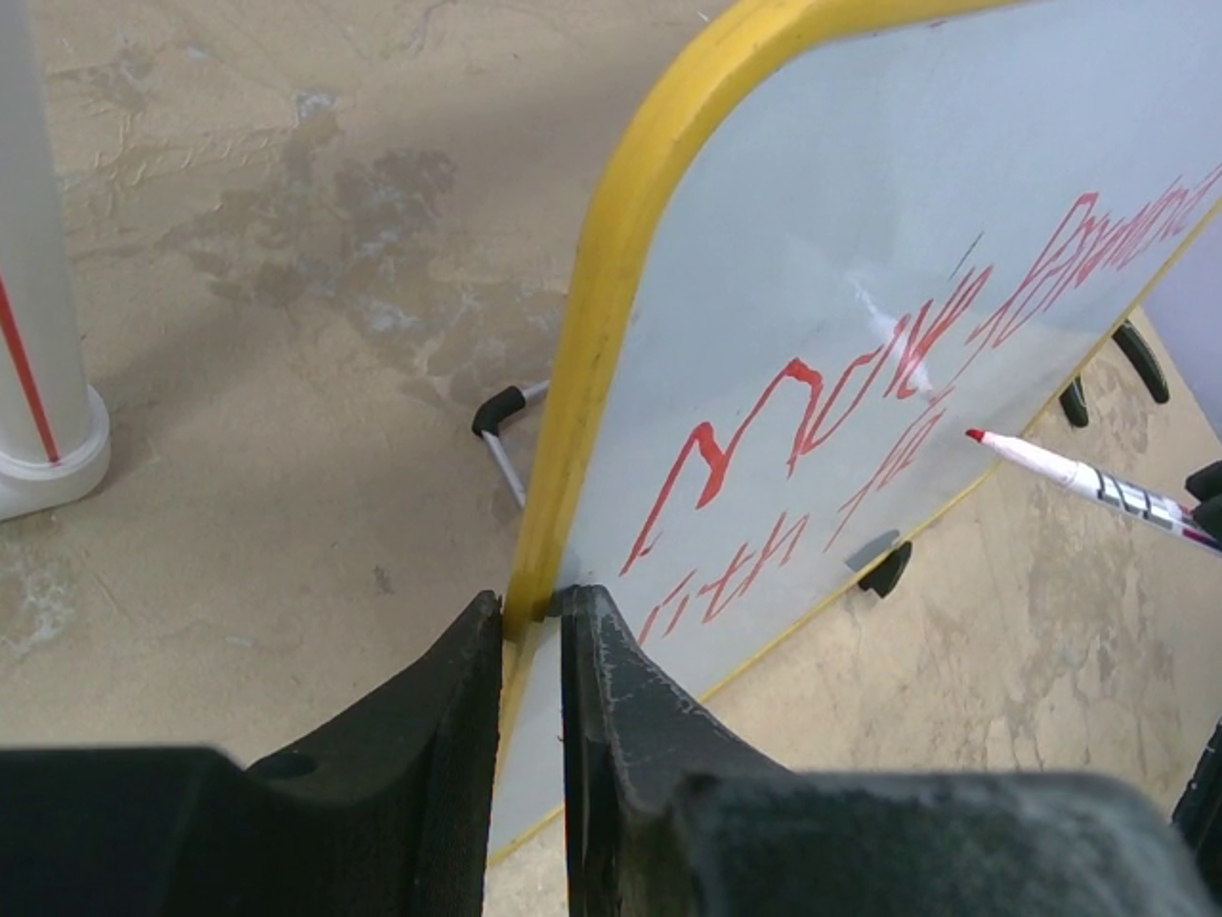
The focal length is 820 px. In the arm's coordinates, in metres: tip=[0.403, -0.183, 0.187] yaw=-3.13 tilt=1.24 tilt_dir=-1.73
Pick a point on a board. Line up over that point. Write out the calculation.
Board: at (911, 186)
Spot straight below the gripper: (545, 600)
Offset right in the image ≈ 0.029 m
Offset up in the image ≈ 0.053 m
Image right, in the arm's axes = (cos(yaw), sin(yaw)) = (cos(-3.13), sin(-3.13)) = (-1.000, -0.012)
Image up, in the arm's axes = (-sin(yaw), cos(yaw)) = (0.012, -1.000)
Move = offset right · image right + offset up · image up = 0.029 · (-1.000, -0.012) + 0.053 · (0.012, -1.000) = (-0.028, -0.053) m
Target = tip + move = (0.403, -0.183) + (-0.028, -0.053) = (0.375, -0.236) m
Length of the move = √((-0.028)² + (-0.053)²) = 0.060 m
Lined up before moving (within 0.02 m)? 0.060 ≥ 0.02, so no
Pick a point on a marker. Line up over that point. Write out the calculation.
Marker: at (1135, 501)
Spot straight below the gripper: (545, 600)
Offset right in the image ≈ 0.202 m
Offset up in the image ≈ 0.050 m
Image right, in the arm's axes = (cos(yaw), sin(yaw)) = (cos(-3.13), sin(-3.13)) = (-1.000, -0.012)
Image up, in the arm's axes = (-sin(yaw), cos(yaw)) = (0.012, -1.000)
Move = offset right · image right + offset up · image up = 0.202 · (-1.000, -0.012) + 0.050 · (0.012, -1.000) = (-0.201, -0.052) m
Target = tip + move = (0.403, -0.183) + (-0.201, -0.052) = (0.202, -0.235) m
Length of the move = √((-0.201)² + (-0.052)²) = 0.208 m
Lined up before moving (within 0.02 m)? 0.208 ≥ 0.02, so no
